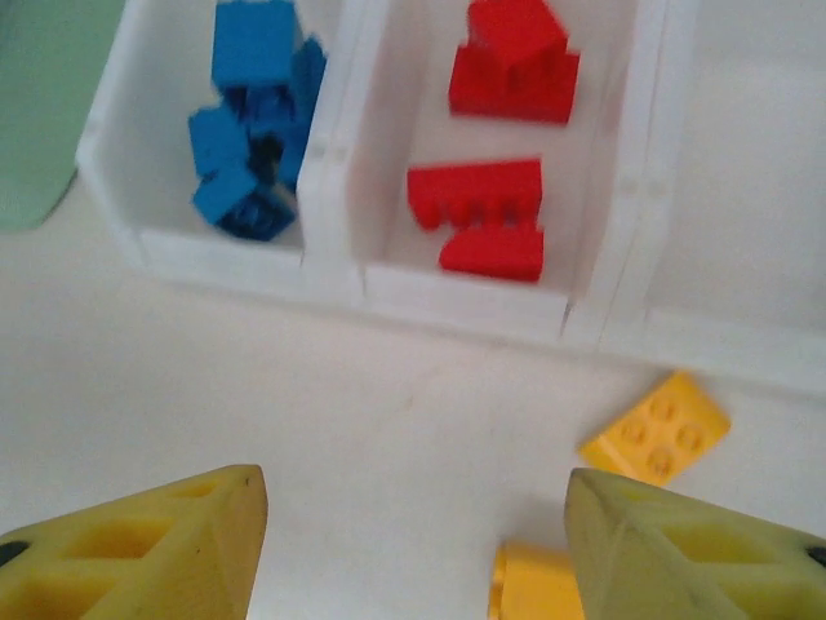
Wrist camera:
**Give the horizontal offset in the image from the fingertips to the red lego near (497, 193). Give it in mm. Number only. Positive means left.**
-38

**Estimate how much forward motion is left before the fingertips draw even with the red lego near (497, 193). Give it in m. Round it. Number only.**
0.17

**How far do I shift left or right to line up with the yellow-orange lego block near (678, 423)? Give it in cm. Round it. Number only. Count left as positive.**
-11

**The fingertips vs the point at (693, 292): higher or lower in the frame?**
lower

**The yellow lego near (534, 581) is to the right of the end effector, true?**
yes

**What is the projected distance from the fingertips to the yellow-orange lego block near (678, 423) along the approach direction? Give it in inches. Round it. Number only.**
4

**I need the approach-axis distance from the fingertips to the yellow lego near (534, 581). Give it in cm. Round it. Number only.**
7

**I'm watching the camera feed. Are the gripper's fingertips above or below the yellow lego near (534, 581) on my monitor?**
above

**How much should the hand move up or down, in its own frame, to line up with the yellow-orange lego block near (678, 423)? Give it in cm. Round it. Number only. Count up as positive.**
-7

